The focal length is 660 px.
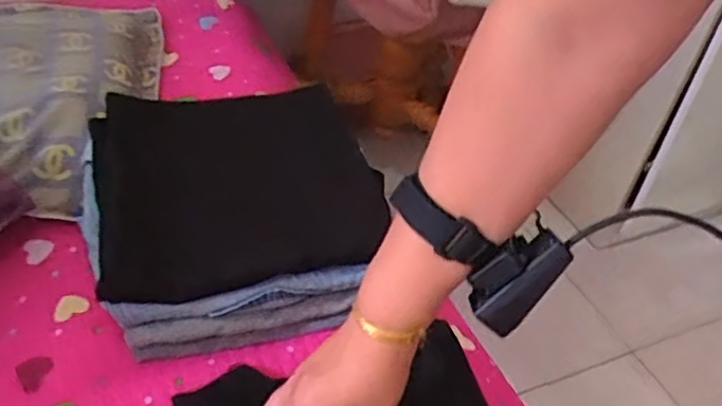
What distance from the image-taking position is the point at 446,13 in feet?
3.046

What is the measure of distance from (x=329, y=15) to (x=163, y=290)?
73.1cm

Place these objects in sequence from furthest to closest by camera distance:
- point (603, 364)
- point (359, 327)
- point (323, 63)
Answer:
point (323, 63) → point (603, 364) → point (359, 327)

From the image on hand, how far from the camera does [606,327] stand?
118.0 centimetres

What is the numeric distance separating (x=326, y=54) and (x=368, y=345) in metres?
0.925

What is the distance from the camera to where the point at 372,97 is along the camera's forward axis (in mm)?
1231

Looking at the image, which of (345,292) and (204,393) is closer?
(204,393)

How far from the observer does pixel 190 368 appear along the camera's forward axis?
579 millimetres

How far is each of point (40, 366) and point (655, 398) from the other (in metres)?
1.049

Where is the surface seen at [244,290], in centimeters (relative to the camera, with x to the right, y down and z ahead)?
(-9.9, 7.4, 56.2)

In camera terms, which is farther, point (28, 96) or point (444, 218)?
point (28, 96)

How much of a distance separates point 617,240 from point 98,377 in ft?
3.646

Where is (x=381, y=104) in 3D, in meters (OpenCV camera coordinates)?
(0.038, -0.182, 1.215)

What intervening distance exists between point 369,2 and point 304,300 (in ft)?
1.617

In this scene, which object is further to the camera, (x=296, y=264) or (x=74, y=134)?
(x=74, y=134)

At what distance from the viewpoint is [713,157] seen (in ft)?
4.530

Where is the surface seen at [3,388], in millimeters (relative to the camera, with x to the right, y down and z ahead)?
(-295, 153, 547)

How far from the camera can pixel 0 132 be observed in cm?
71.9

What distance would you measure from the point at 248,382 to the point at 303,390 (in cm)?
13.0

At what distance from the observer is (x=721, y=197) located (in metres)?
1.455

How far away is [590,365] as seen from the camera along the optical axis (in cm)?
115.3

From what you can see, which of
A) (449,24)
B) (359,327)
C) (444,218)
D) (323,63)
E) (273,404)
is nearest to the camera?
(444,218)

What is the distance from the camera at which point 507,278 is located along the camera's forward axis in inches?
15.66
